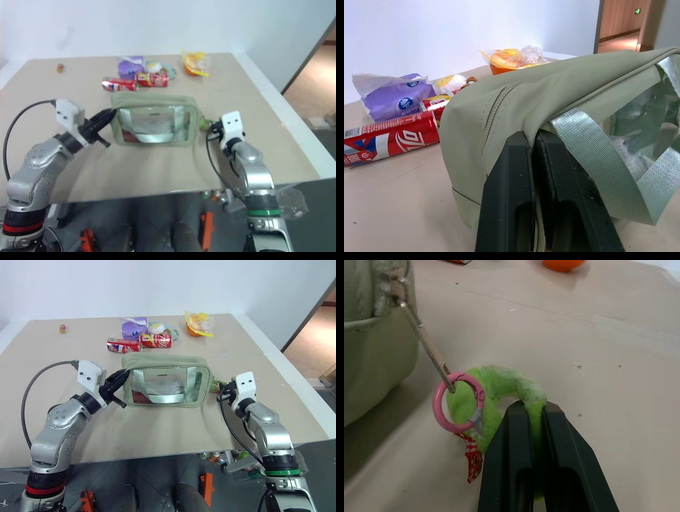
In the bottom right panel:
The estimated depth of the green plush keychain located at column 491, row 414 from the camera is 9 centimetres.
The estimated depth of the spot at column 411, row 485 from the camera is 10 centimetres.
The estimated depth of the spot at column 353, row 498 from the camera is 9 centimetres.
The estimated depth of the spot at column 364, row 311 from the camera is 7 centimetres.
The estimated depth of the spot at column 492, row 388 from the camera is 11 centimetres.
